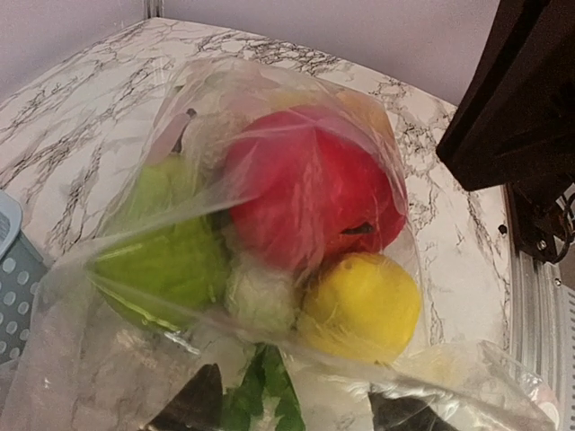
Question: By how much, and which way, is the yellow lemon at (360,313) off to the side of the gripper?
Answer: The TCP must translate sideways to align with the yellow lemon at (360,313), by 2.9cm right.

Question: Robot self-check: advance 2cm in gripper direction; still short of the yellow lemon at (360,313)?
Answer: yes

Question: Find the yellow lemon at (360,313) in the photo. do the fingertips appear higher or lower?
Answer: In the photo, the fingertips appear lower than the yellow lemon at (360,313).

